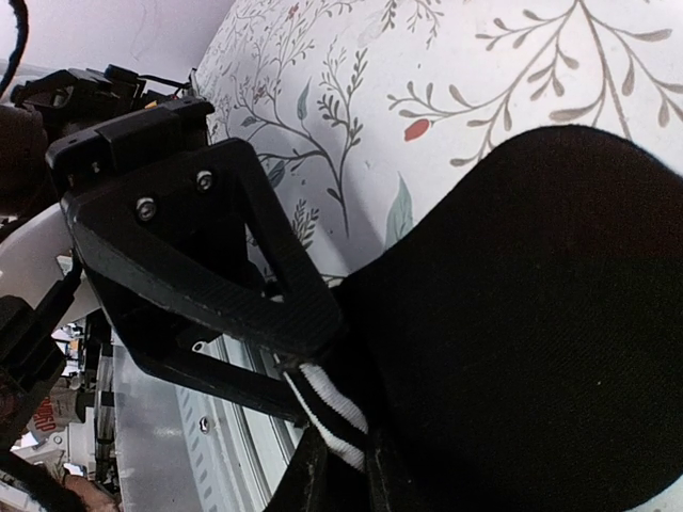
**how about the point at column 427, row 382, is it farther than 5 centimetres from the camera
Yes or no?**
yes

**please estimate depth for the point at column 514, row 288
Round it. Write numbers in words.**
eight centimetres

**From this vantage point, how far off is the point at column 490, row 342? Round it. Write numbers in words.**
eight centimetres

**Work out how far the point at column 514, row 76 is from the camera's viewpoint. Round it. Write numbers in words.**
nine centimetres

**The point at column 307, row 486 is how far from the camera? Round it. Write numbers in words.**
six centimetres

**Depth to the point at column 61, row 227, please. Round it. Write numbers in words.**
ten centimetres

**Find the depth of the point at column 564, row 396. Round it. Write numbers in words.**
six centimetres

